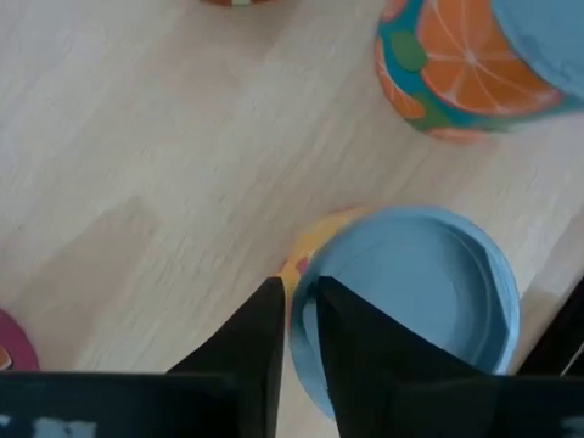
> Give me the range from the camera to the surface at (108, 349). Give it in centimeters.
Approximately 12.7 centimetres.
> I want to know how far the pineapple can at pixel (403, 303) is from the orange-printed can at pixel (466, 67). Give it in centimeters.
Around 6.5 centimetres.
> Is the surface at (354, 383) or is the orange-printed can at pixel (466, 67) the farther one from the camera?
The orange-printed can at pixel (466, 67) is deeper.
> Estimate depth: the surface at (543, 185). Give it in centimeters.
Depth: 15.1 centimetres.
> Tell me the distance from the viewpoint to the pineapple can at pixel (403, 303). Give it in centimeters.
Estimated at 11.7 centimetres.
